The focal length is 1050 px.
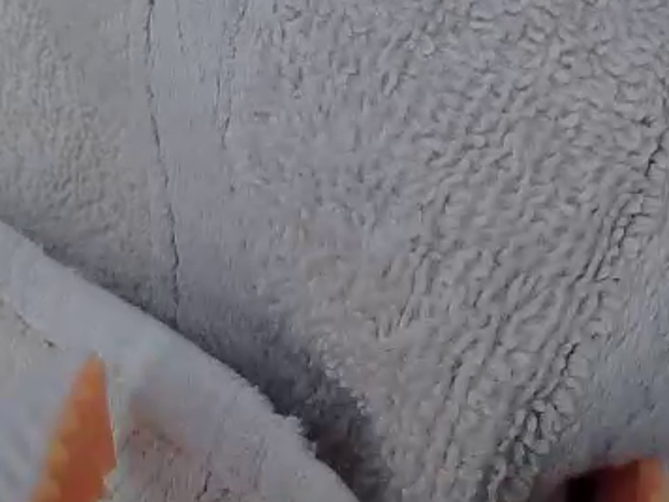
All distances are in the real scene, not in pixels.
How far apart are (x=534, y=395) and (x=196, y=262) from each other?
0.048 m

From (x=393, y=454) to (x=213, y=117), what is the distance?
47 millimetres

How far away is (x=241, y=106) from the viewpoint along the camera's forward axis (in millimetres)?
125

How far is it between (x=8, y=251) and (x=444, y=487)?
70 millimetres

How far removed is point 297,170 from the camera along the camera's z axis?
0.120 meters

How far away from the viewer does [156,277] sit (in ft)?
0.436

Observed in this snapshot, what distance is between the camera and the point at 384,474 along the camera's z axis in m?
0.112

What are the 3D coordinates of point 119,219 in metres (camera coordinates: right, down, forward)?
(-0.029, -0.004, 0.136)

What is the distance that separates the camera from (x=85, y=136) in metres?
0.139

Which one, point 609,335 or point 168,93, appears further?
point 168,93

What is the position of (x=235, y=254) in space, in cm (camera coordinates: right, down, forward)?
(-1.2, 0.0, 12.6)

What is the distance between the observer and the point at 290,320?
12.1cm

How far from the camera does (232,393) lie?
0.388ft

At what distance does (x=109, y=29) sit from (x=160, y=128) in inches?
0.70

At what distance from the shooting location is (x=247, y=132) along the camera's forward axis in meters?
0.125

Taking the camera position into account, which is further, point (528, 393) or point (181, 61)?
point (181, 61)

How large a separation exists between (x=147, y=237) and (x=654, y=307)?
6.7 cm

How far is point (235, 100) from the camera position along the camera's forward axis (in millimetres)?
126

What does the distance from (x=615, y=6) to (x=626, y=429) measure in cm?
4.4

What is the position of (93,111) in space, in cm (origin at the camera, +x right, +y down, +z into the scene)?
(-3.3, -1.9, 13.9)
